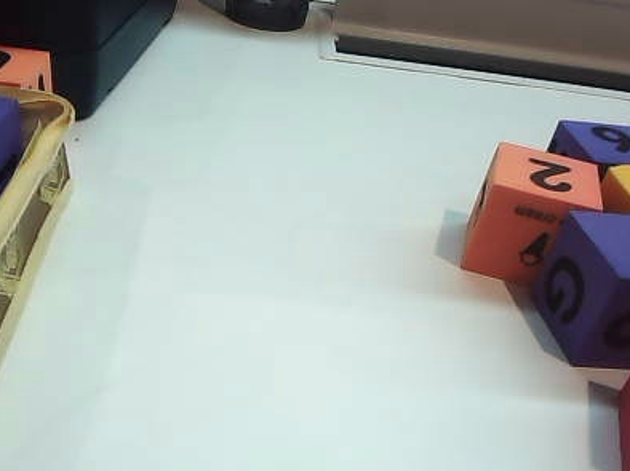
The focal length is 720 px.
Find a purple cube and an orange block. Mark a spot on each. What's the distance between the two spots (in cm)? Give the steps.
Purple cube: pixel (616, 273), depth ≈ 29.8 cm
Orange block: pixel (531, 189), depth ≈ 34.2 cm
Offset in the image plane ≈ 4.4 cm
Depth offset = 34.2 - 29.8 = 4.4 cm
Distance = √(offset in the image plane² + depth offset²) = √(4.4² + 4.4²) = 6.2 cm
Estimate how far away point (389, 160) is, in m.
0.47
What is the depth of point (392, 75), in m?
0.58
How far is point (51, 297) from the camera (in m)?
0.32
